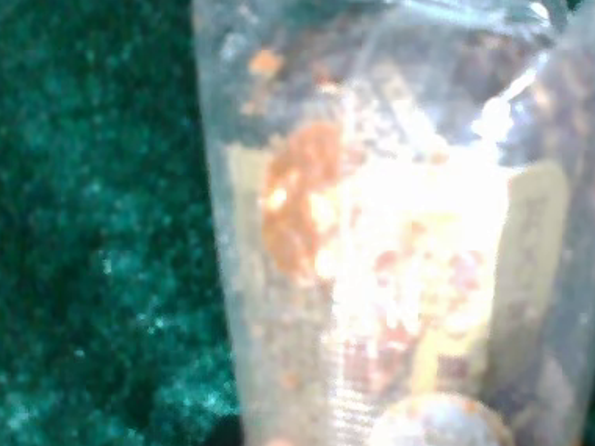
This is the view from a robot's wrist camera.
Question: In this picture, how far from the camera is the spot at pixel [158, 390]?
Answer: 11.8 centimeters

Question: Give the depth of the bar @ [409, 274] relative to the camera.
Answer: 7.8 centimeters

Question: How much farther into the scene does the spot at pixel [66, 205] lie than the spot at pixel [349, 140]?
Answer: 3.3 centimeters

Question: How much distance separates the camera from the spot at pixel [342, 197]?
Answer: 8.0 centimeters

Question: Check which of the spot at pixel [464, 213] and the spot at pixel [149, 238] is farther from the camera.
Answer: the spot at pixel [149, 238]

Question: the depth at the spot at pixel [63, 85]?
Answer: 11.1 centimeters

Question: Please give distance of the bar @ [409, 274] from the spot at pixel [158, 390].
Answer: 5.1 centimeters

